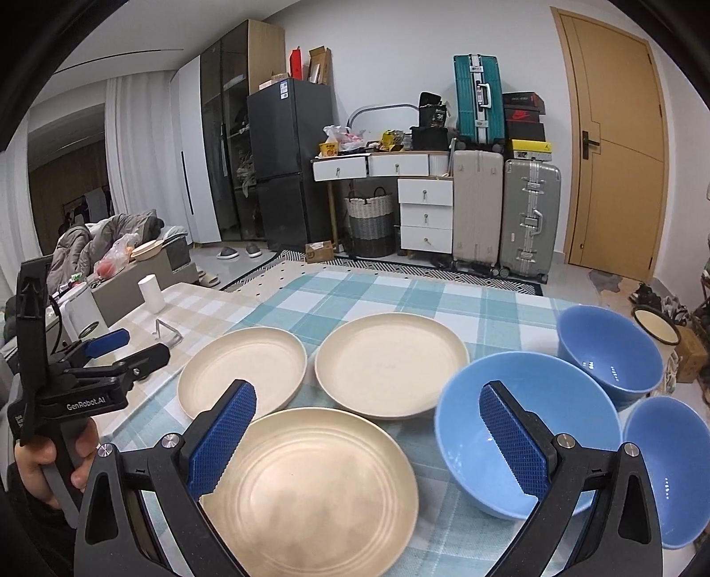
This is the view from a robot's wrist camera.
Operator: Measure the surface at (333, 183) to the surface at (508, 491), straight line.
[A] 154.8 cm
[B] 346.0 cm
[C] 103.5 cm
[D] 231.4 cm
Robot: D
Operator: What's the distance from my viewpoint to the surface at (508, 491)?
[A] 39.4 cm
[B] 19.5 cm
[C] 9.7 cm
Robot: B
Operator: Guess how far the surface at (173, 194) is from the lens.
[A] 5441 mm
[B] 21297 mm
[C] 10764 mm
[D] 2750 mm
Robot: D
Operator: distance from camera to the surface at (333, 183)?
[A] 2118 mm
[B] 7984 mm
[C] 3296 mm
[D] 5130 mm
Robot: A
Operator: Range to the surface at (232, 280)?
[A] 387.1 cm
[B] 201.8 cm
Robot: B
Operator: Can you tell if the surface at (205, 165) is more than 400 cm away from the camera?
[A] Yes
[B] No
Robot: B
